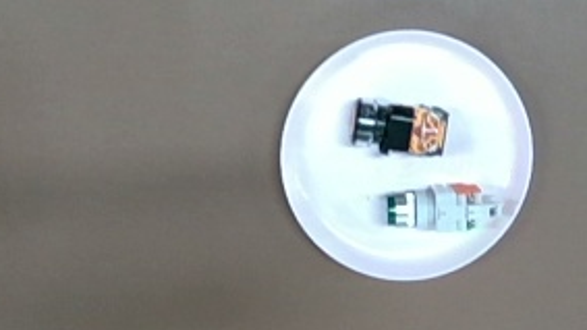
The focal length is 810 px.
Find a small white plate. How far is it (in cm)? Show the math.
Pixel: (334, 181)
Opposite edges: (281, 154), (532, 154)
Apparent size = 532 − 281 = 251 px
Actual size ≈ 18.7 cm
Distance = focal length × actual size ÷ apparent size = 810 × 18.7 ÷ 251 = 60.3 cm
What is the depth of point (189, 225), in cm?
62.1
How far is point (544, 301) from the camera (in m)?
0.628
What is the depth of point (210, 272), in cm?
62.8
